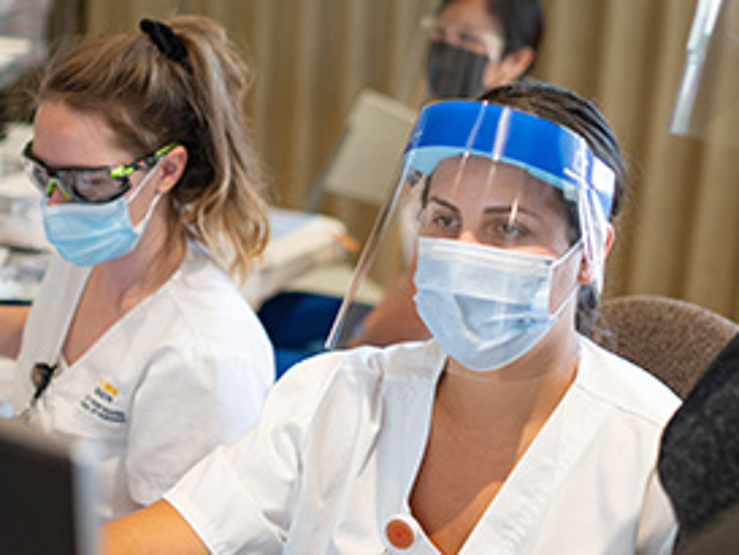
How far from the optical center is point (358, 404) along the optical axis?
1457mm

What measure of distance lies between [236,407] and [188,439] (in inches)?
3.0

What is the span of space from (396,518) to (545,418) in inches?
7.6

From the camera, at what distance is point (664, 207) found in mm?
3961

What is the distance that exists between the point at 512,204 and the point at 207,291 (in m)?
0.64

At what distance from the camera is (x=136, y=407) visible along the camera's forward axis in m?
1.82

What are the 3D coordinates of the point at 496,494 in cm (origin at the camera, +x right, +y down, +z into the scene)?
(13, 22, 140)

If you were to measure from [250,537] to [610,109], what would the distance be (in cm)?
279

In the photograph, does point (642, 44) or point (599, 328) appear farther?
point (642, 44)

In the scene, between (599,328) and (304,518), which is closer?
(304,518)

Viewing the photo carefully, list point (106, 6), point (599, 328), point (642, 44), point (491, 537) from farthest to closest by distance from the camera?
point (106, 6) > point (642, 44) > point (599, 328) > point (491, 537)

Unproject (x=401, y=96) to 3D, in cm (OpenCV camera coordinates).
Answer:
(10, -55, 411)

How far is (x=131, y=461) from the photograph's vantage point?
1.81 m

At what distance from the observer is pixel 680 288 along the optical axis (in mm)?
4008

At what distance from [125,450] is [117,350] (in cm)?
14

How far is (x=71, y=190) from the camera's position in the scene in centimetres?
189

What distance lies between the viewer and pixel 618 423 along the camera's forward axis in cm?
141

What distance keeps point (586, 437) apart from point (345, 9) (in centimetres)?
308

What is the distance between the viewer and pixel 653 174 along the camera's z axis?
13.0ft

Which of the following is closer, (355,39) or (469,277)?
(469,277)

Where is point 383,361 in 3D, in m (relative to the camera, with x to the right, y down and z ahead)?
(0.02, 0.09, 1.51)

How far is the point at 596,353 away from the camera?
1.49 metres

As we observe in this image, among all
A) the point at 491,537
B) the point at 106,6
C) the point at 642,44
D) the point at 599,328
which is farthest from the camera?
the point at 106,6
